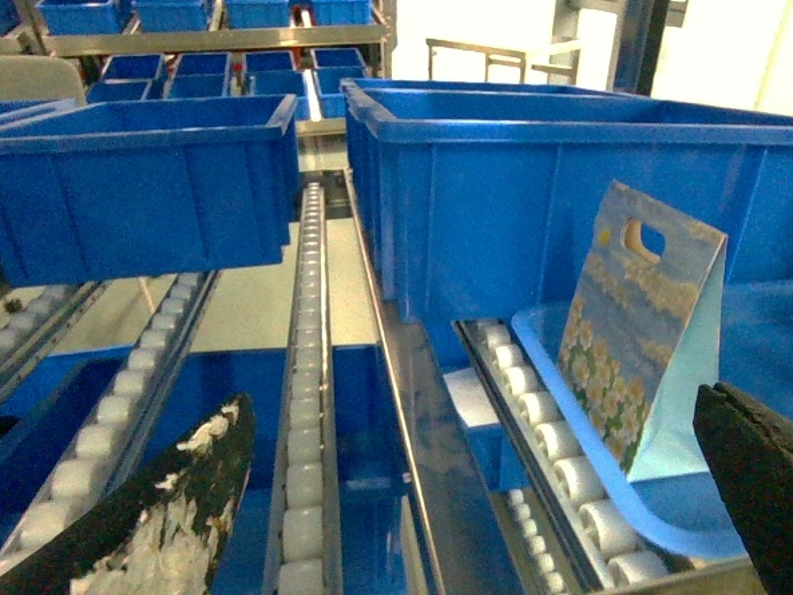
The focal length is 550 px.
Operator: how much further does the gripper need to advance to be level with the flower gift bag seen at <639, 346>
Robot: I'd say 17.6 cm.
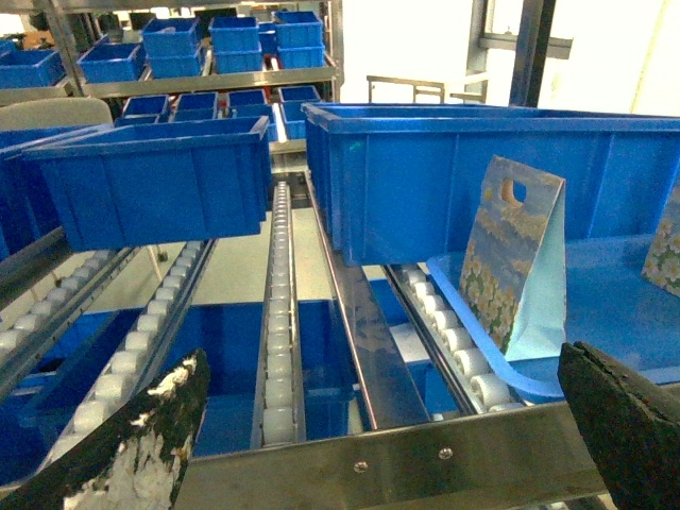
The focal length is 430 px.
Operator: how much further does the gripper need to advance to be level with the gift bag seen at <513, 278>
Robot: I'd say 22.0 cm.
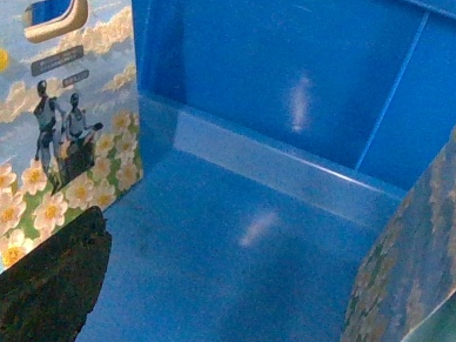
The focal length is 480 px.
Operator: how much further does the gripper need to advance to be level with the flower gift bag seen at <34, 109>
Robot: I'd say 12.5 cm.
